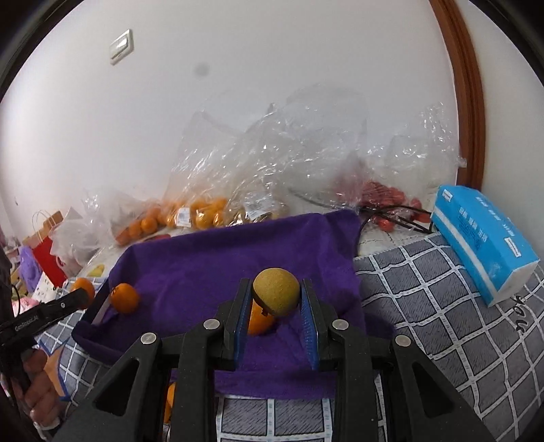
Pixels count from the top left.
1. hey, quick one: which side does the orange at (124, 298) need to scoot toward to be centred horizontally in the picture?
right
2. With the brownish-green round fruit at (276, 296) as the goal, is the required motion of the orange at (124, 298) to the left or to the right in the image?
right
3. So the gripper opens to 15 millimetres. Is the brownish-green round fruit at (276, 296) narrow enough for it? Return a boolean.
False
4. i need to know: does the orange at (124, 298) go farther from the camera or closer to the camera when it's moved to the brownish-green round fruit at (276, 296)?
closer
